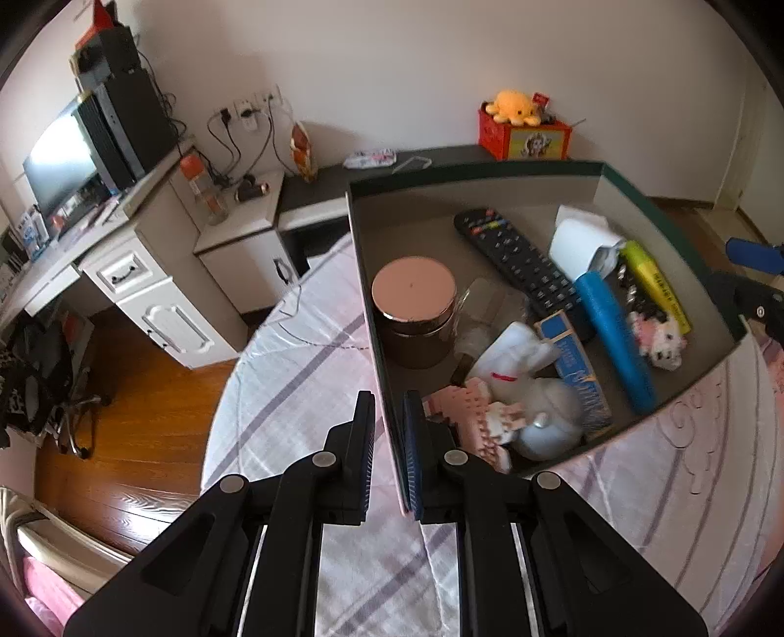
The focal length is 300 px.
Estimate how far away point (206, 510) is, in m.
0.051
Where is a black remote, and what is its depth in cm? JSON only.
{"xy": [515, 257], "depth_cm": 20.8}
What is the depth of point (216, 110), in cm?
76.0
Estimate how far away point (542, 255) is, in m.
0.204
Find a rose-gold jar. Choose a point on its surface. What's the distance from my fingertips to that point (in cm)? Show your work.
Where the fingertips would meet: at (383, 401), depth ≈ 13.1 cm
Rose-gold jar: at (415, 290), depth ≈ 15.4 cm
Forward = object depth - fingertip depth = 15.4 - 13.1 = 2.3 cm
Right of the fingertips ≈ 1.6 cm
Down from the fingertips ≈ -5.1 cm
Distance = sqrt(forward^2 + right^2 + down^2) = sqrt(2.3^2 + 1.6^2 + (-5.1)^2) = 5.8 cm
